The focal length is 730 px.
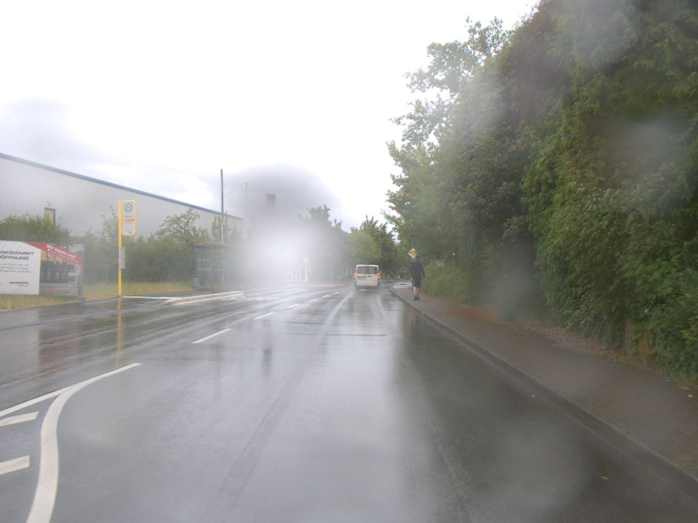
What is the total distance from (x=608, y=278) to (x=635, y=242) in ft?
5.58

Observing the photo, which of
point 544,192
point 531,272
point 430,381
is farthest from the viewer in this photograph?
point 531,272

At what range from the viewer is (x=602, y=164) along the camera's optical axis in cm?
1088

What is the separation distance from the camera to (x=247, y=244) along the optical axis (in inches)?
2422

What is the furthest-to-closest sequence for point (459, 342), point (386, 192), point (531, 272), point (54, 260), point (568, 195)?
point (386, 192) > point (54, 260) > point (531, 272) > point (459, 342) > point (568, 195)

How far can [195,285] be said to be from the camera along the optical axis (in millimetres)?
40308

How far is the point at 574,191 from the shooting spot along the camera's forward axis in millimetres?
11870

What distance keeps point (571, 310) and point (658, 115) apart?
3.06 metres

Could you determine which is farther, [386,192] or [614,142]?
[386,192]

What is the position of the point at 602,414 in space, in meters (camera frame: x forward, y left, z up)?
(6.92, -2.42, -1.39)

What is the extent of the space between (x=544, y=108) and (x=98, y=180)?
31.5m

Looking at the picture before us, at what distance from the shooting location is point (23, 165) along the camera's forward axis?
3466 centimetres

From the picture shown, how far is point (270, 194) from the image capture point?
209 ft

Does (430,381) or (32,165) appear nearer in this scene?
(430,381)

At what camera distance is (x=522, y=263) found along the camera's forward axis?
56.1ft

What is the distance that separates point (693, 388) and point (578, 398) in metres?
1.39

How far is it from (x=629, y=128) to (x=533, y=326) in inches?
250

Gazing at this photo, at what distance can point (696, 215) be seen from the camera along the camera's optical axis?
9.87 metres

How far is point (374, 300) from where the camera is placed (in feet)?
164

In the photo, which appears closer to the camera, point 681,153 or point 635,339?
point 681,153

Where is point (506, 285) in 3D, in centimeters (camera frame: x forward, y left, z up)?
(1935, -420, -60)

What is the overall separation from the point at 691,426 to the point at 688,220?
407cm

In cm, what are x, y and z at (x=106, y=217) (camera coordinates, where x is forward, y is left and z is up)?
(4238, 1396, 240)
